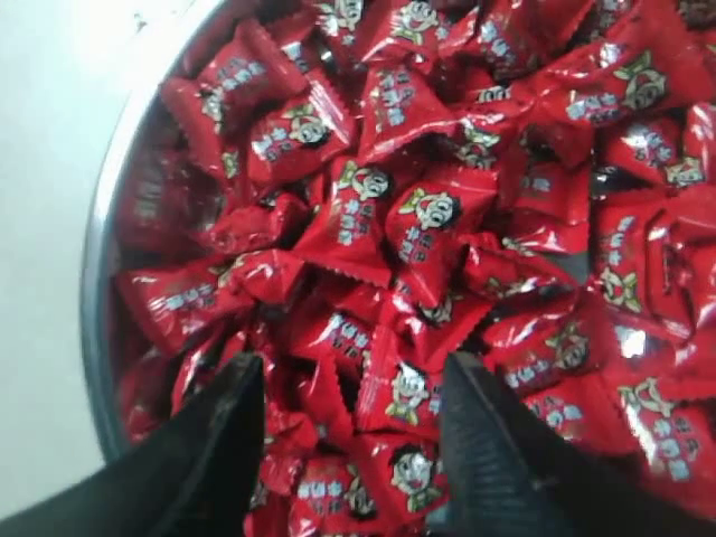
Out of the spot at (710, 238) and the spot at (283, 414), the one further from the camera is the spot at (283, 414).
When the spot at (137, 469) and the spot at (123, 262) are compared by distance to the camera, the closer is the spot at (137, 469).
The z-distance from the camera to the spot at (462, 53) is 158 millimeters.
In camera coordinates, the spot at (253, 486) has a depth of 106 millimeters.
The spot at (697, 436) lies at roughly 139 millimeters from the camera.
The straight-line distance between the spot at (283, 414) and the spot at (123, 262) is 69 millimeters.
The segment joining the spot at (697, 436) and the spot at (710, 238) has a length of 50 millimeters.
